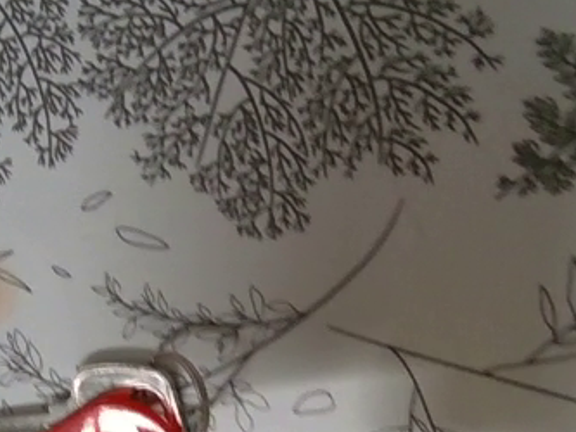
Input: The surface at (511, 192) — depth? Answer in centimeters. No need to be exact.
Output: I'd say 10 centimeters.
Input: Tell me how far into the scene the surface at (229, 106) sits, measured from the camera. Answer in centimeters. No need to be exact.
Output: The surface at (229, 106) sits about 10 centimeters away.
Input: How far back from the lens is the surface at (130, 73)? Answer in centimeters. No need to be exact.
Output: It's 11 centimeters away.
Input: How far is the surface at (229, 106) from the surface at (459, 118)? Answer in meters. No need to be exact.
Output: It's about 0.03 meters.
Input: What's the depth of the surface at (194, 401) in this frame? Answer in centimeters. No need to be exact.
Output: Maybe 11 centimeters.
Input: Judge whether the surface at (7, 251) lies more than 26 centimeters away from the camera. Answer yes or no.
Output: No.
